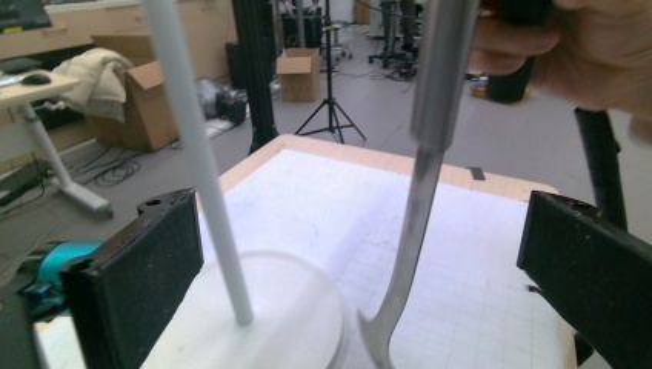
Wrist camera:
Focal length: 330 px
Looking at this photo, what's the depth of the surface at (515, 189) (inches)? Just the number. 23.3
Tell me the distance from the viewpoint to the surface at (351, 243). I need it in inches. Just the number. 18.6
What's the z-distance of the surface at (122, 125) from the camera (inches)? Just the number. 81.4
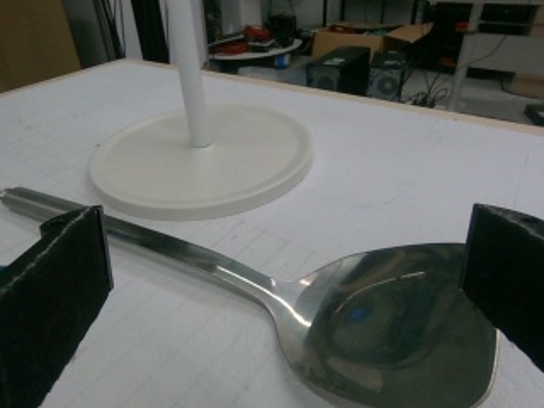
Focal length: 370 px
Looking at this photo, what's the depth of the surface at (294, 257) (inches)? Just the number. 9.3
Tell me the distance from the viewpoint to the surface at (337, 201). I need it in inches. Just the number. 11.2
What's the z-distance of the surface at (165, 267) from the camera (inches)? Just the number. 9.1
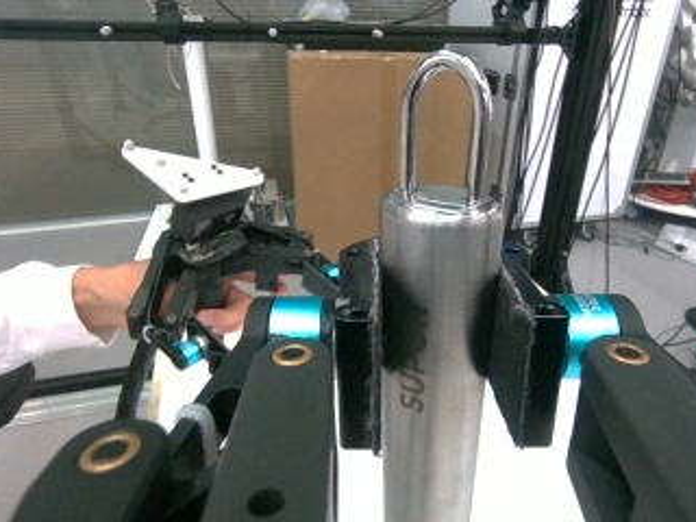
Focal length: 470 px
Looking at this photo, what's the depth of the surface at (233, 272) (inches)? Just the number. 14.3
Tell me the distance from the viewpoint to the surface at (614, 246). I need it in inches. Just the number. 91.7
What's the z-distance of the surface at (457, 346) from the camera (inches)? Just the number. 3.6
